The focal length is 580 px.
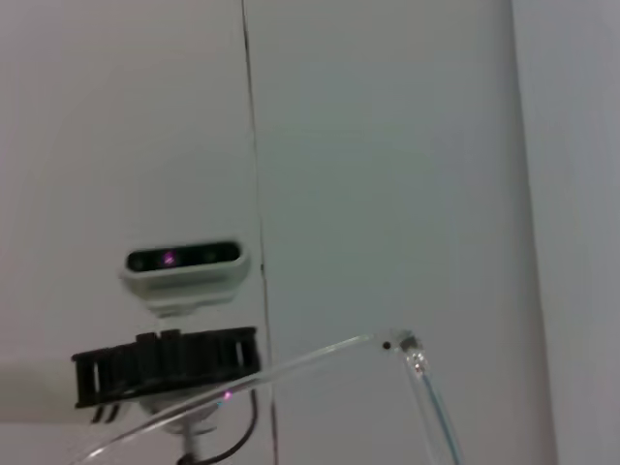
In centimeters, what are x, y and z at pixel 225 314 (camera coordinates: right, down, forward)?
(-11.6, 10.2, 74.3)

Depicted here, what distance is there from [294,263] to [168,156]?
205 millimetres

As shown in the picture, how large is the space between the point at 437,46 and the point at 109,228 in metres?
0.474

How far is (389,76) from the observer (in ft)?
2.481

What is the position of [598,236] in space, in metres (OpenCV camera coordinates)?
(0.298, 0.003, 0.627)

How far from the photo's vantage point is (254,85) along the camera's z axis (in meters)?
0.737

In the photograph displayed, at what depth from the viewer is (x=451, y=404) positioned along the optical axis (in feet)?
2.530

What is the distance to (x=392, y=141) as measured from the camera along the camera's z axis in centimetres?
75.8

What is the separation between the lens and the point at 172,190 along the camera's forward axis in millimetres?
730

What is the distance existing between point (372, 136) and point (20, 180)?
1.419 feet

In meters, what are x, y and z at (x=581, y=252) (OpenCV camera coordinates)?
(0.295, 0.020, 0.658)

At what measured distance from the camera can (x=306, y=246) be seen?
0.751m

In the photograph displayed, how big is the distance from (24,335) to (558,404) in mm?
656

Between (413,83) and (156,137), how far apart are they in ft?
1.090

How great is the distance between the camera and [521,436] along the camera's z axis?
77.8cm

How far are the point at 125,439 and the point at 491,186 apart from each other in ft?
1.830

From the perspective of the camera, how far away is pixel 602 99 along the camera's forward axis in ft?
1.980

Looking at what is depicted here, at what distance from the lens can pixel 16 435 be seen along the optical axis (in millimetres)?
699
